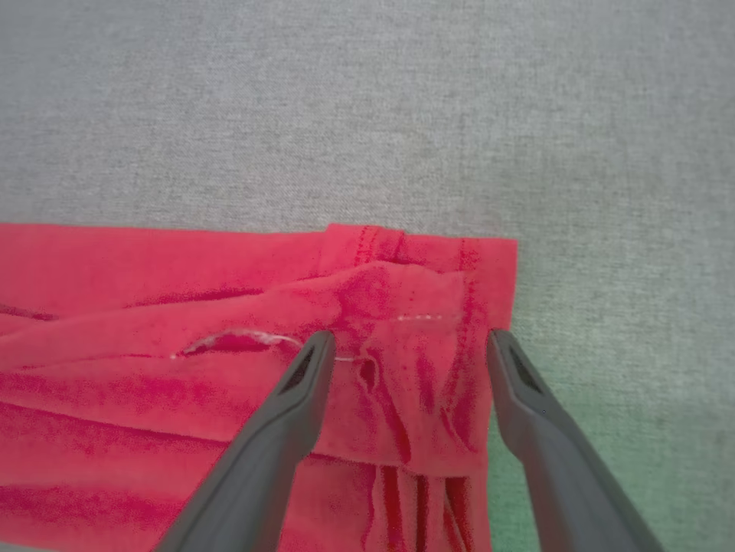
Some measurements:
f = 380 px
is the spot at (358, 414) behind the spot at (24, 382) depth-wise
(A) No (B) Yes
A
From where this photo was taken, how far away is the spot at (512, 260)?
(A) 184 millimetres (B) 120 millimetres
B
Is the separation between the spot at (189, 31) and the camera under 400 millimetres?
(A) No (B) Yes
B
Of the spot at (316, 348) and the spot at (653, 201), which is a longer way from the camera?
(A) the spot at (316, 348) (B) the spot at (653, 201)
B
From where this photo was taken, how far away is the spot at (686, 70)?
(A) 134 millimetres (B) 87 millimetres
A
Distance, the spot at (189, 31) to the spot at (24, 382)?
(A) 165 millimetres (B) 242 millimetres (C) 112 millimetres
A
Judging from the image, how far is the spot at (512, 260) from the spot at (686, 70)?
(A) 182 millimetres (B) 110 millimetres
B
